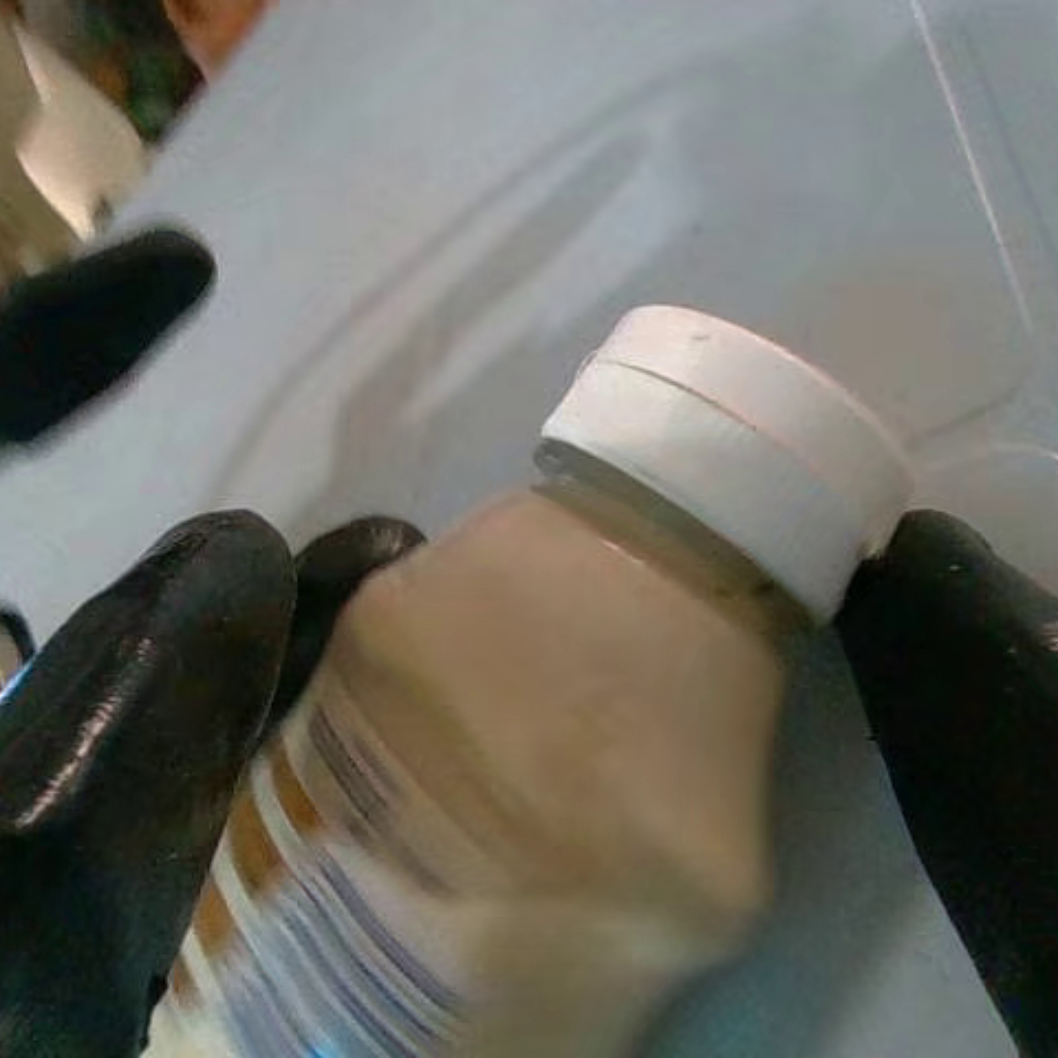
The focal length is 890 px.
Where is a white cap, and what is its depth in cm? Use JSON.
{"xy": [735, 439], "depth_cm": 8.5}
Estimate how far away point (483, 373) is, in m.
0.173
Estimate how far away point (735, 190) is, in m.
0.149
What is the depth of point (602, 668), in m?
0.083
